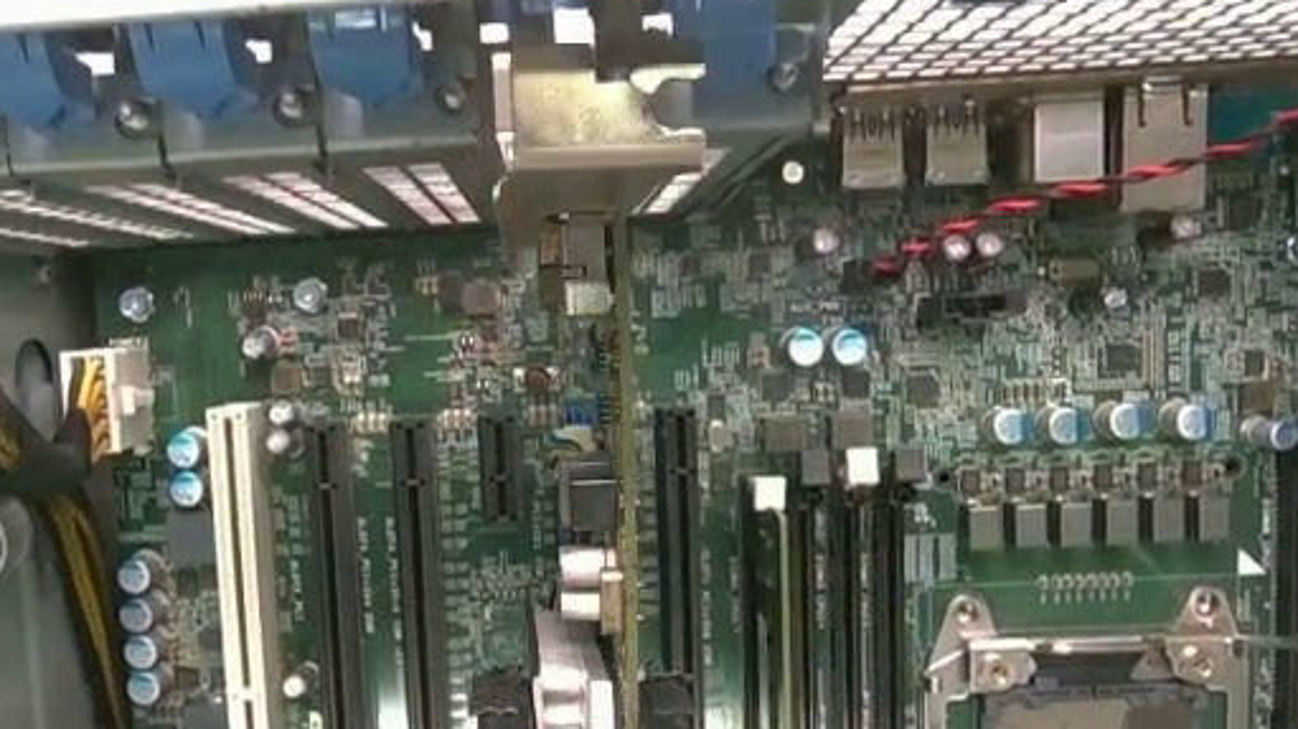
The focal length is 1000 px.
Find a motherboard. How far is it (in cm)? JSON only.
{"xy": [961, 478], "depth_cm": 23.2}
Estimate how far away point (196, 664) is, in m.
0.243
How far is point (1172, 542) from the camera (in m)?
0.232
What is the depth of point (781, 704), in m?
0.235
